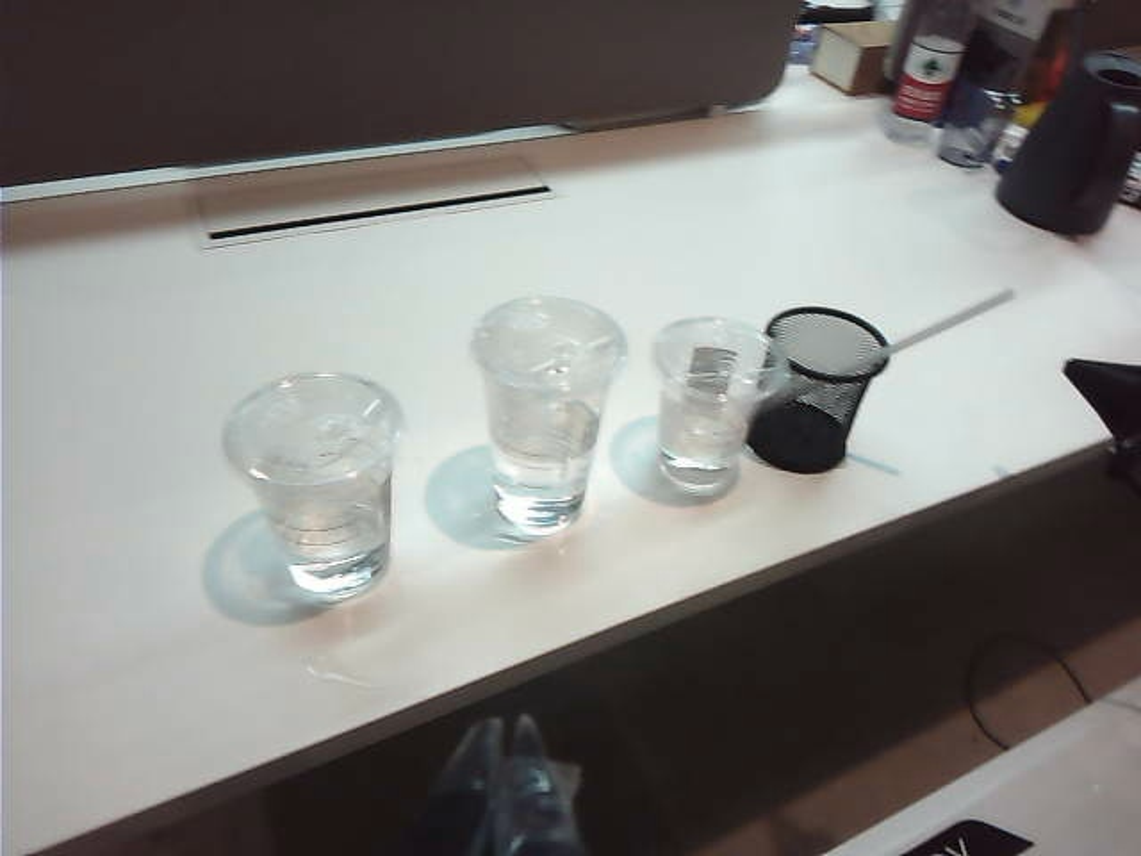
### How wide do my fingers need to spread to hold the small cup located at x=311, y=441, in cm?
Close to 8.3 centimeters.

